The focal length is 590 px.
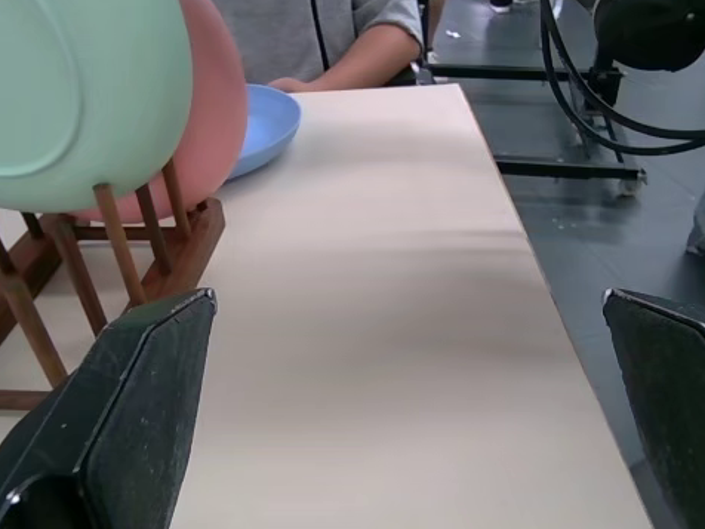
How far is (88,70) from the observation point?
9.66 inches

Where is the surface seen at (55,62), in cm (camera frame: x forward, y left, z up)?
(24.2, 12.1, 8.3)

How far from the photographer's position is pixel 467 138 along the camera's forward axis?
0.533 meters

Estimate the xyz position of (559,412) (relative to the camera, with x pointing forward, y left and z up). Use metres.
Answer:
(0.269, -0.097, -0.069)

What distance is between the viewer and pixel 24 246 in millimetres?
387

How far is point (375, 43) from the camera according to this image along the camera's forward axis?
0.941 meters

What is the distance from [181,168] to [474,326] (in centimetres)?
19.7

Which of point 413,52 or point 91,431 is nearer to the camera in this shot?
point 91,431

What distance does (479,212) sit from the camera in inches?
16.64

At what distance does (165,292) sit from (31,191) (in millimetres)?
88

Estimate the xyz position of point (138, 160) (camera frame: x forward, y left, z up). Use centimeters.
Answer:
(27.8, 10.1, 4.9)

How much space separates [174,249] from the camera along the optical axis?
372mm

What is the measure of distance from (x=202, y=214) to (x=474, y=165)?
226mm

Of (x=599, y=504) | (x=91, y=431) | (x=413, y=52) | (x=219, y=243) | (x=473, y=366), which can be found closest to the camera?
(x=91, y=431)

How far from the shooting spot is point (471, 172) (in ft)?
1.558

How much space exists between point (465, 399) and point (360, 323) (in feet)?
0.252

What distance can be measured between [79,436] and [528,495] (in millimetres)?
215

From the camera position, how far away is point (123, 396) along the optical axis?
6.7 centimetres

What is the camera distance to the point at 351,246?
39.4 cm

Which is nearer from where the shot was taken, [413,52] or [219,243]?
[219,243]

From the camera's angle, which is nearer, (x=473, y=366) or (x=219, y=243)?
(x=473, y=366)

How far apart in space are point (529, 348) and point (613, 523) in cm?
10.1

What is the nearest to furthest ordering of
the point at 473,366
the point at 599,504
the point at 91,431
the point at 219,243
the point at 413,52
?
1. the point at 91,431
2. the point at 599,504
3. the point at 473,366
4. the point at 219,243
5. the point at 413,52
